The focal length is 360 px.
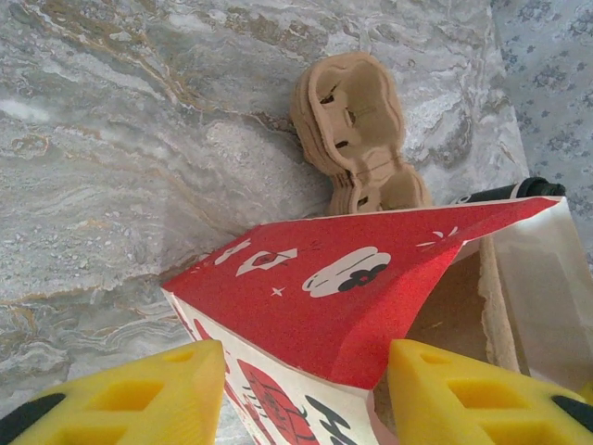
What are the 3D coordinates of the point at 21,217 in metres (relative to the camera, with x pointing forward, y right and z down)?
(0.258, -0.200, -0.004)

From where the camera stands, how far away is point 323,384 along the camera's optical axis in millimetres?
92

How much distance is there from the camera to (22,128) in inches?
10.26

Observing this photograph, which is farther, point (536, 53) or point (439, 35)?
point (536, 53)

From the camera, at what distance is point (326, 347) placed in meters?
0.100

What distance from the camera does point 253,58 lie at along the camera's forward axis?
14.21 inches

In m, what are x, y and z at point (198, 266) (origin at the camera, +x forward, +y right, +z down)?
(0.296, -0.083, 0.035)

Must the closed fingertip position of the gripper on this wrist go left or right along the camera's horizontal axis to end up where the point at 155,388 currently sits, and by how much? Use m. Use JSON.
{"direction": "left", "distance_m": 0.029}

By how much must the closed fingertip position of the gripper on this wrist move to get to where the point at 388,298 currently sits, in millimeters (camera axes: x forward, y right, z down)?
(12, 24, -13)

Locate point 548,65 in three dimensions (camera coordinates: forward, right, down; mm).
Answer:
(621, 427, -272)

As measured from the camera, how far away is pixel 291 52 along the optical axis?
0.385m

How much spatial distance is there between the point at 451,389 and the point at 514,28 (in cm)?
77.3

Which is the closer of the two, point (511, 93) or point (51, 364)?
point (51, 364)

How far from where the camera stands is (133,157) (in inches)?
11.78

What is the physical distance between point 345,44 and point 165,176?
0.264 m

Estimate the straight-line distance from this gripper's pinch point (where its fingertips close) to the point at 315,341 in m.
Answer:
0.013

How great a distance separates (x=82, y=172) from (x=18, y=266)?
80mm

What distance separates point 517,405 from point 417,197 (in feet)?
1.079

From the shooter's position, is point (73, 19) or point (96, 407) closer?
point (96, 407)

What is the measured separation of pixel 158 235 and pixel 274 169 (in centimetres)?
12.9

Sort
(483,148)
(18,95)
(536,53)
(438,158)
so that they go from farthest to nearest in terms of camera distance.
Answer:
(536,53) > (483,148) > (438,158) > (18,95)

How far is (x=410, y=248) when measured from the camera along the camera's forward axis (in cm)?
12.5

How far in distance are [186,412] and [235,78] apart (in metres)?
0.336

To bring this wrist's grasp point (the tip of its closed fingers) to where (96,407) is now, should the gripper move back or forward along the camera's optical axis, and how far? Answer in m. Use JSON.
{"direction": "back", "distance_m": 0.030}

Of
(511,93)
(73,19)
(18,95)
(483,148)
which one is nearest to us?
(18,95)

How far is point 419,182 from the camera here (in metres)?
0.375

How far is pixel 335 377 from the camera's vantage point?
90 millimetres
